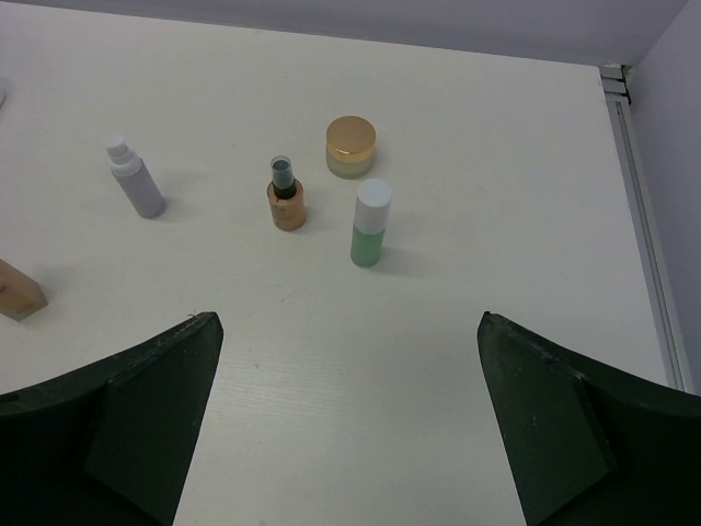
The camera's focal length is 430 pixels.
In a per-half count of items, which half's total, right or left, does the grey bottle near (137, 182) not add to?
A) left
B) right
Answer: B
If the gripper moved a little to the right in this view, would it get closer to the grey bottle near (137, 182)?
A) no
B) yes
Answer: A
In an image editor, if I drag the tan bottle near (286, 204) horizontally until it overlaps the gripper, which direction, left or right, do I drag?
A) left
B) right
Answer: B
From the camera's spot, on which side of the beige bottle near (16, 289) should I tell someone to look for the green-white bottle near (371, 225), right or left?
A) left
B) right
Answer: B
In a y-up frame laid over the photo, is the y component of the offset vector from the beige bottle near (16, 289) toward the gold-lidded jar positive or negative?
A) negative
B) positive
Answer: B
